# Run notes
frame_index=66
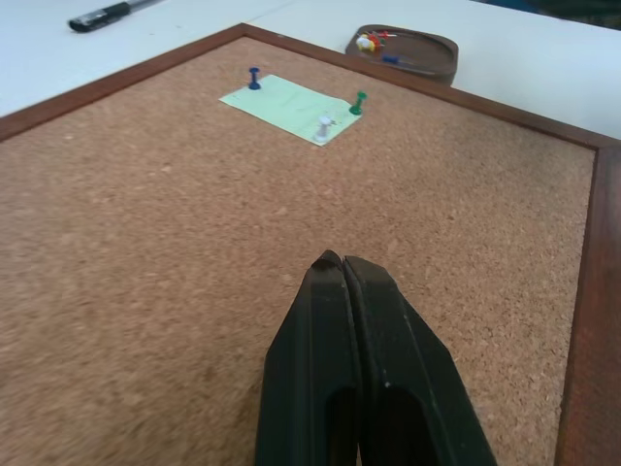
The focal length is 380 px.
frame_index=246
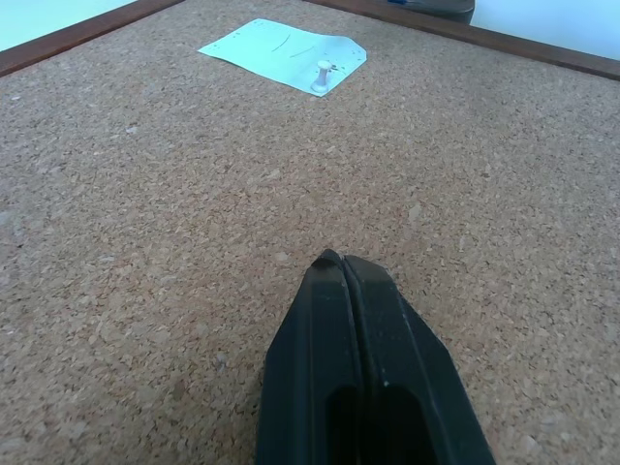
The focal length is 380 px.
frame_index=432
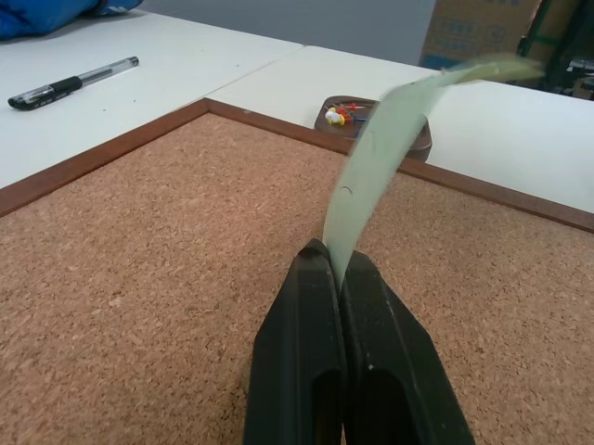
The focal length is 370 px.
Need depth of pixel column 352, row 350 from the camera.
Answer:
6.2 cm
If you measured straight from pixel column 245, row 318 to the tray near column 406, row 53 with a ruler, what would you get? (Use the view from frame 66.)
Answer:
26.9 cm
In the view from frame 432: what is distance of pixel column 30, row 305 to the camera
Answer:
12.6 cm
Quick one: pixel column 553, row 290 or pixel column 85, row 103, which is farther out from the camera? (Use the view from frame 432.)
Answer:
pixel column 85, row 103
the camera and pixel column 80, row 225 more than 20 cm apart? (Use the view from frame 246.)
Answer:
no
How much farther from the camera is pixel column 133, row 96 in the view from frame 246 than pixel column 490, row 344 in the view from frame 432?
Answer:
2.9 cm
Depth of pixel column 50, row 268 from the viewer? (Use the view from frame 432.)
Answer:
14.0 cm
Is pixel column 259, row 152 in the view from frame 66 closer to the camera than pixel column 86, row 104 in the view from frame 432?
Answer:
yes
